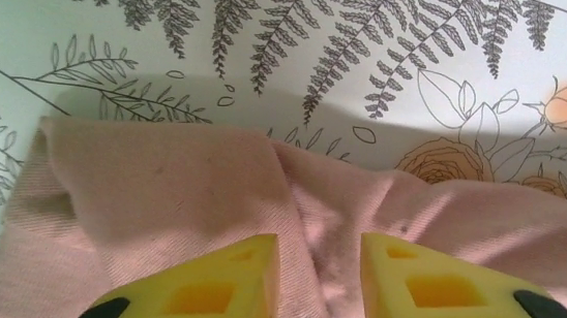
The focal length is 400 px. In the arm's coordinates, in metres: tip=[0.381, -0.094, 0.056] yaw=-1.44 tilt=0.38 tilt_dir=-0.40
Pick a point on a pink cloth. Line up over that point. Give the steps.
Pink cloth: pixel (117, 201)
Where the gripper would land: (306, 218)
Offset right in the picture: about -0.047 m
Offset up in the picture: about 0.010 m
Picture right, in the arm's axes = (cos(yaw), sin(yaw)) = (cos(-1.44), sin(-1.44)) = (0.130, -0.991)
Picture up, in the arm's axes = (-sin(yaw), cos(yaw)) = (0.991, 0.130)
Move = offset right * picture right + offset up * picture up = -0.047 * (0.130, -0.991) + 0.010 * (0.991, 0.130) = (0.004, 0.048) m
Goal = tip + move = (0.381, -0.094) + (0.004, 0.048) = (0.385, -0.046) m
Length of the move = sqrt(0.004^2 + 0.048^2) = 0.048 m
Lined up to begin with (within 0.02 m)? 0.048 >= 0.02, so no
